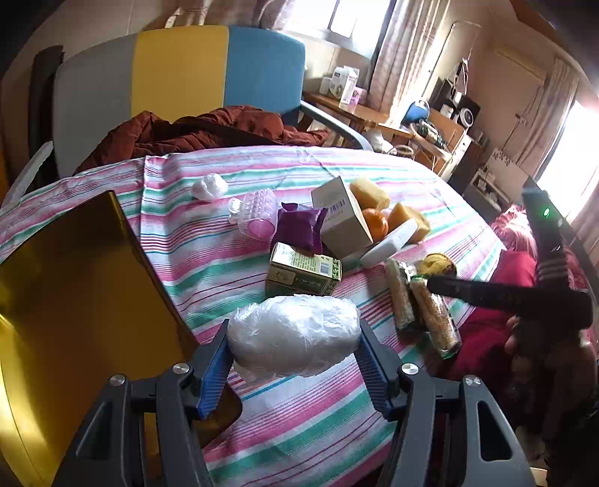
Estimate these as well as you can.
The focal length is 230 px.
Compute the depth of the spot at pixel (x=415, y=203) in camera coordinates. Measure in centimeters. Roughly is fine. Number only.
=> 46
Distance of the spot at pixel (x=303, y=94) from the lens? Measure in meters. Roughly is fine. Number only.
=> 1.12
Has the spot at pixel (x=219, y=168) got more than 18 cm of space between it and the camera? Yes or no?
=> yes
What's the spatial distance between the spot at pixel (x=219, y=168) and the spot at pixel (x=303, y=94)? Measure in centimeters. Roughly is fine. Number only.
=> 115
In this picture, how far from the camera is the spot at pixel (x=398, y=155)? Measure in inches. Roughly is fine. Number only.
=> 45
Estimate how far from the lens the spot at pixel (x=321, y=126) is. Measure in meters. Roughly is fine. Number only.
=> 1.29
